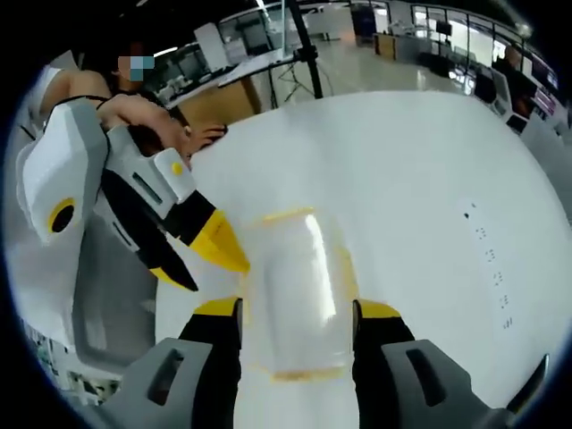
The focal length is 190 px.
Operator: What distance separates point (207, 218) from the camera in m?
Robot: about 0.106 m
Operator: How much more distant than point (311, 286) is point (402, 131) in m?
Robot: about 0.118 m
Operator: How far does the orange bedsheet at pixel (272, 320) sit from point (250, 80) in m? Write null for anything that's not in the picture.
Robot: null
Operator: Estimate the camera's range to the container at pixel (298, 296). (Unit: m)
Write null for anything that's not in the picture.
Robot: about 0.229 m
